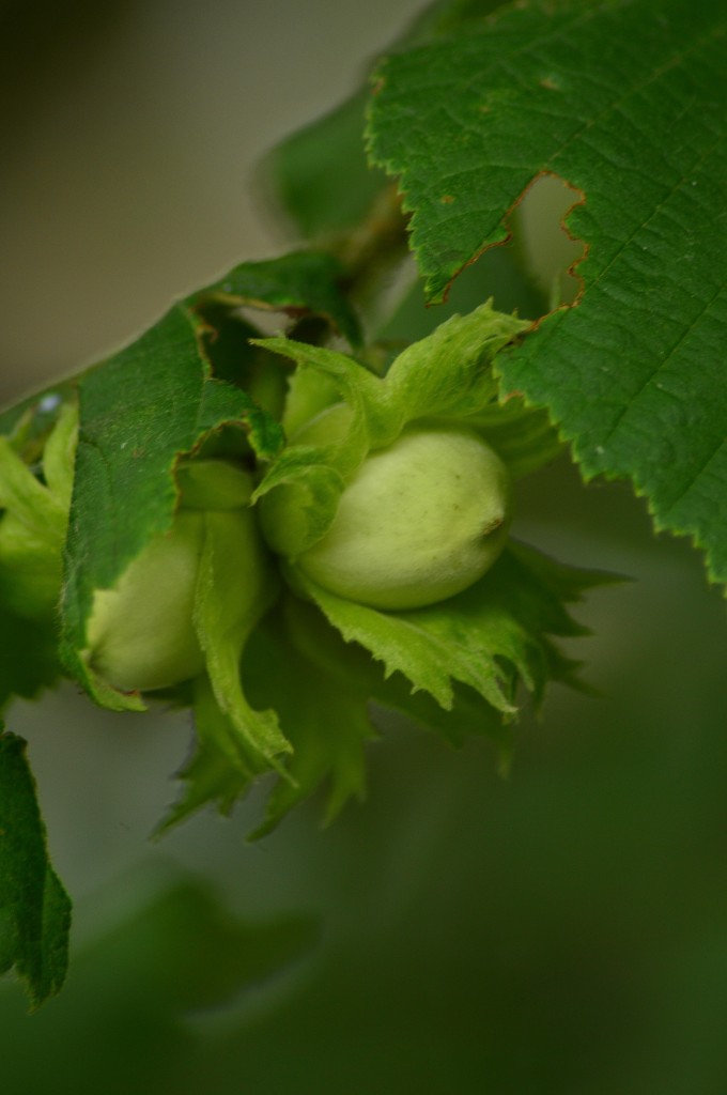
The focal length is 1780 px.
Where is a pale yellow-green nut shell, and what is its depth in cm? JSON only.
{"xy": [415, 522], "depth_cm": 13.5}
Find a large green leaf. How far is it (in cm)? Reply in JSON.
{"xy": [141, 460], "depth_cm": 13.0}
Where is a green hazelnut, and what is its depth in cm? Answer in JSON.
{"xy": [178, 584], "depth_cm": 13.7}
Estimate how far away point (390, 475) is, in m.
0.136
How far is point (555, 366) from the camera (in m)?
0.132
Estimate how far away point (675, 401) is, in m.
0.134
